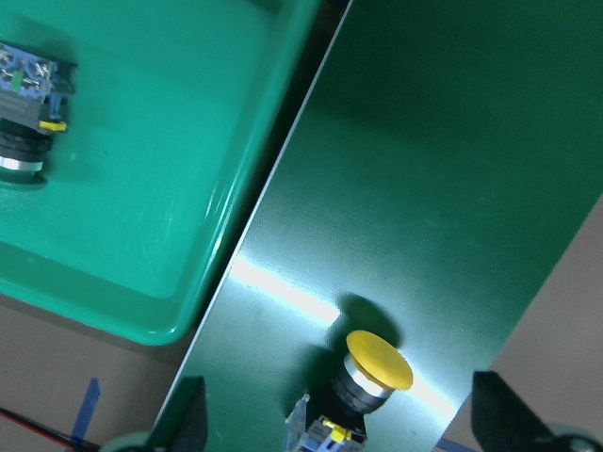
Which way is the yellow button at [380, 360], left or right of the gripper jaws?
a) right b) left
a) right
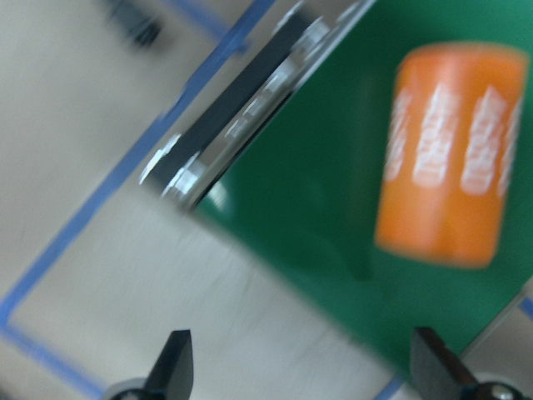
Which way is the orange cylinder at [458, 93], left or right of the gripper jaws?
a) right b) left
a) right
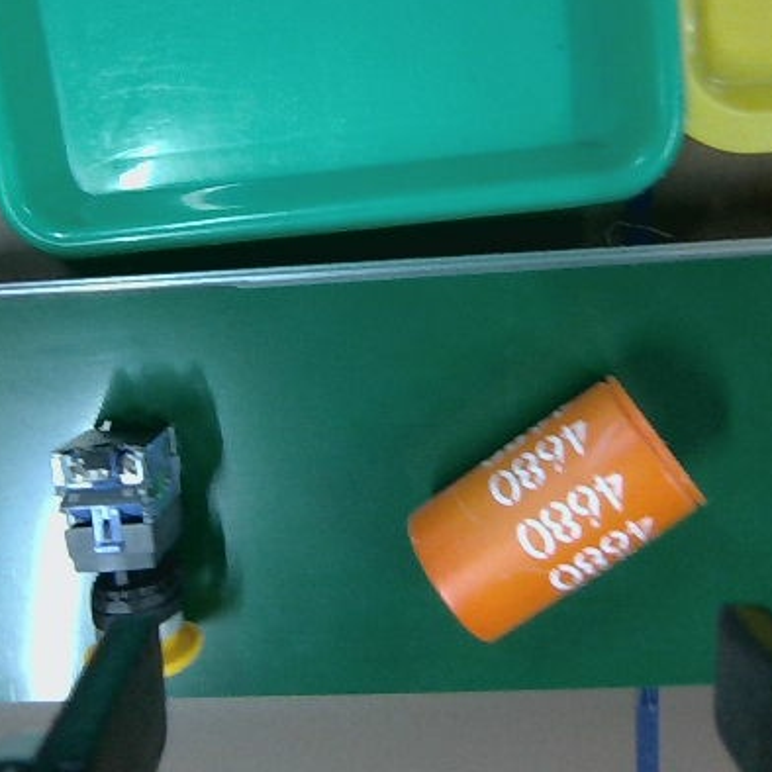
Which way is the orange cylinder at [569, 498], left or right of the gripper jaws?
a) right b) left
a) right
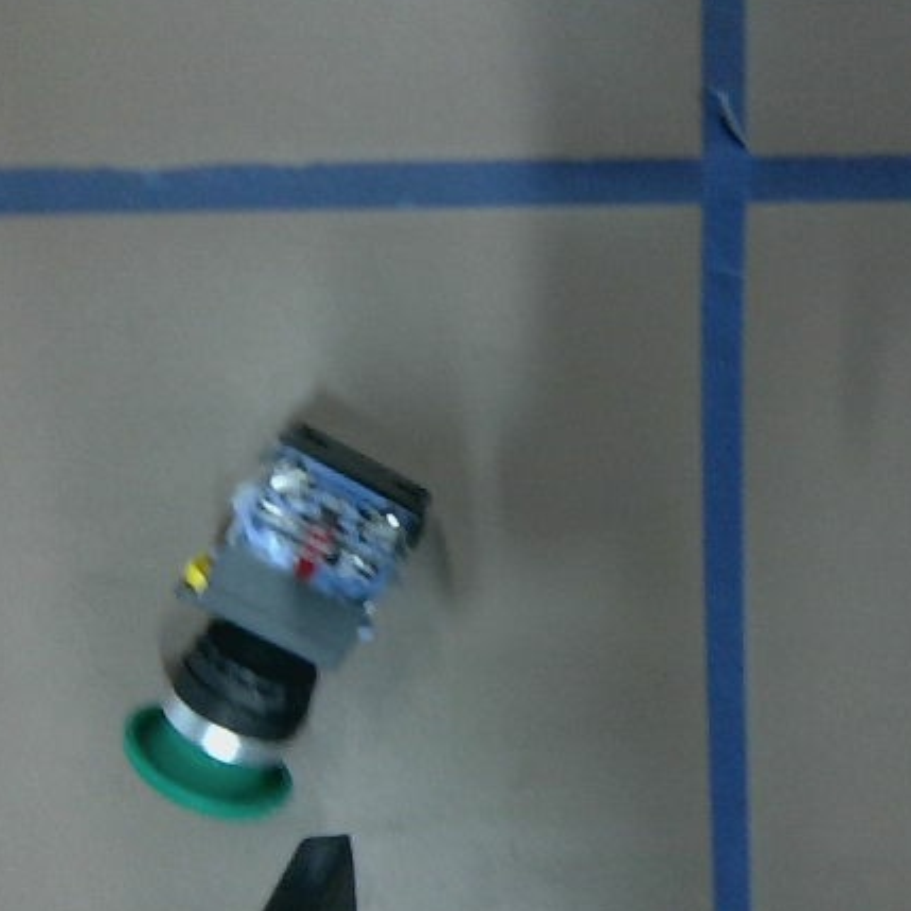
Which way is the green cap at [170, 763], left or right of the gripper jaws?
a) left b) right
a) left
